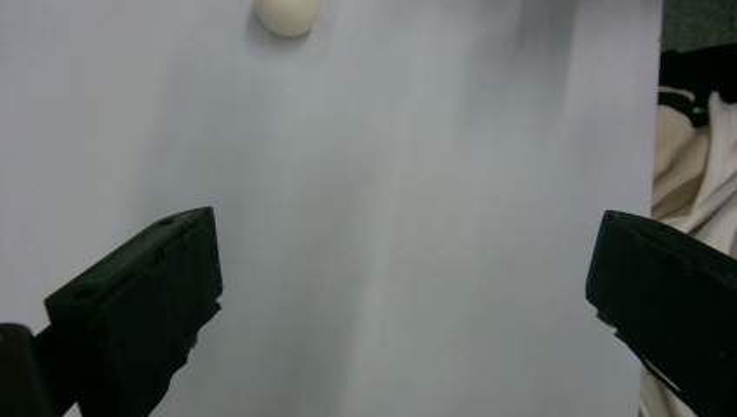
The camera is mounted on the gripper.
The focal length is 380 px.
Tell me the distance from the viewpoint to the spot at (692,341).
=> roughly 6.5 cm
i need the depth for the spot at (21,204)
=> roughly 22.3 cm
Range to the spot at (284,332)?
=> roughly 22.3 cm
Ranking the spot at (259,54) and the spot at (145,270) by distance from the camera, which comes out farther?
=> the spot at (259,54)
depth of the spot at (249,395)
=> roughly 21.6 cm
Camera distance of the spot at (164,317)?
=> roughly 7.0 cm
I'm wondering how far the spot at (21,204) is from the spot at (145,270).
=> roughly 23.0 cm
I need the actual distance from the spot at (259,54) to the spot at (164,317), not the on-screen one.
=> roughly 21.8 cm
